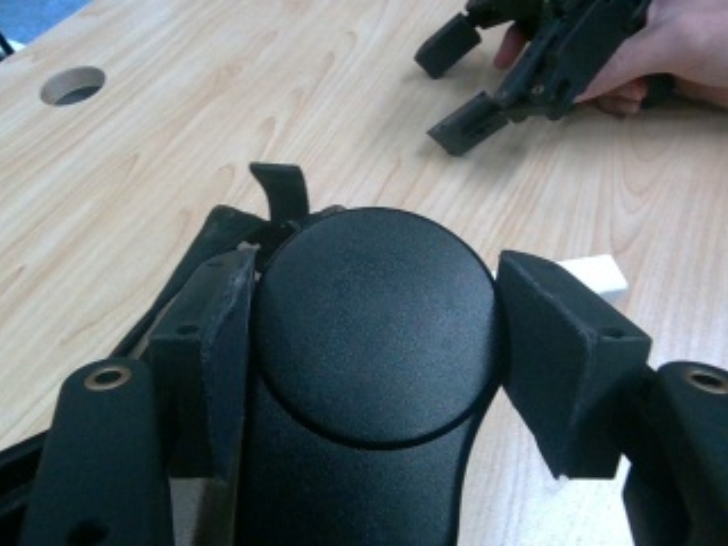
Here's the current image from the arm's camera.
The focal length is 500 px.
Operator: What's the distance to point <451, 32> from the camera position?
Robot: 0.326 meters
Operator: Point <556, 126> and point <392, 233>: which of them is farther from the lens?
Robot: point <556, 126>
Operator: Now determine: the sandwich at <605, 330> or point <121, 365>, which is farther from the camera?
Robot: This photo doesn't show any sandwich.
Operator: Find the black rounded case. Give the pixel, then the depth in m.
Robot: <371, 319>, 0.092 meters
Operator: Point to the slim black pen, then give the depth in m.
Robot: I'd need a view that shows the slim black pen, and this one doesn't.
